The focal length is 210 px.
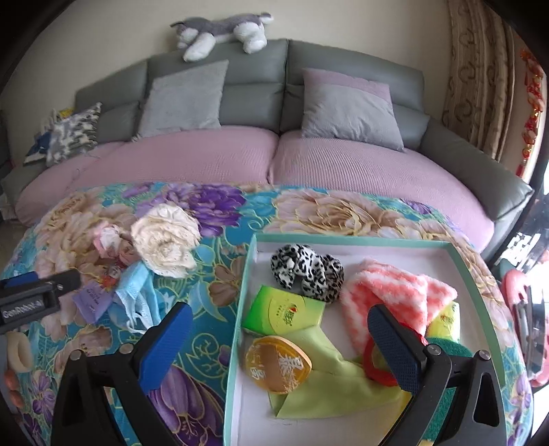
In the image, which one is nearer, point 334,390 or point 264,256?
point 334,390

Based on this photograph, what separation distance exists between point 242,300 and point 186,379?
0.310ft

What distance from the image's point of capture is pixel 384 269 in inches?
7.19

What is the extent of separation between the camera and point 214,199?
0.35 m

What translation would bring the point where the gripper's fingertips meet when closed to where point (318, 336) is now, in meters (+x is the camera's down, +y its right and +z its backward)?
(0.039, 0.031, -0.026)

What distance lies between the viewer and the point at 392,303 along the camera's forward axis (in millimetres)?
163

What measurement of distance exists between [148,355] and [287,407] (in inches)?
5.06

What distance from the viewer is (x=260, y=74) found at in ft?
2.50

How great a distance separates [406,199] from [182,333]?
1.654ft

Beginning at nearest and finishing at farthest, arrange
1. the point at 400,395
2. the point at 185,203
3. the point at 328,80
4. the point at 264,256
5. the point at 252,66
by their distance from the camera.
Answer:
the point at 400,395
the point at 264,256
the point at 185,203
the point at 328,80
the point at 252,66

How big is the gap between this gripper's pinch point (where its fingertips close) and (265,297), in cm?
6.3

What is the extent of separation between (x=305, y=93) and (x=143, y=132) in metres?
0.69

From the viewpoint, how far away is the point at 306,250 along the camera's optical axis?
0.20 m

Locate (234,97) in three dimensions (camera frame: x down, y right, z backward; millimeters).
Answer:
(-637, -192, -759)

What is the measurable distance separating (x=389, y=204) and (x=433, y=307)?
0.852 feet

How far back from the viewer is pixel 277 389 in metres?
0.14

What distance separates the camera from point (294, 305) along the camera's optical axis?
184mm

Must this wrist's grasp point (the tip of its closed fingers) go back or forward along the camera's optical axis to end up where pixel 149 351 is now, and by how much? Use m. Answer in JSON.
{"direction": "back", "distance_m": 0.065}

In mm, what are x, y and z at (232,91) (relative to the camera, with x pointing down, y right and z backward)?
(-680, -207, -757)

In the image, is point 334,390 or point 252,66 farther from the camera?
point 252,66

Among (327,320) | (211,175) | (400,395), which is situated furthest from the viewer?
(211,175)

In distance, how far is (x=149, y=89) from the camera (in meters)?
0.79

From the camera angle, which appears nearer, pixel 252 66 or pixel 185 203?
pixel 185 203

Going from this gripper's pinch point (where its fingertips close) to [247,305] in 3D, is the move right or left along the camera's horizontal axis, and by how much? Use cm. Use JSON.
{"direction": "left", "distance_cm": 3.1}

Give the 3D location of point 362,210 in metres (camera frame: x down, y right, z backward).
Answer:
(-0.056, 0.147, -0.346)

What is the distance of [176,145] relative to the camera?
0.57 meters

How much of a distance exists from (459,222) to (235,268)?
61.7 cm
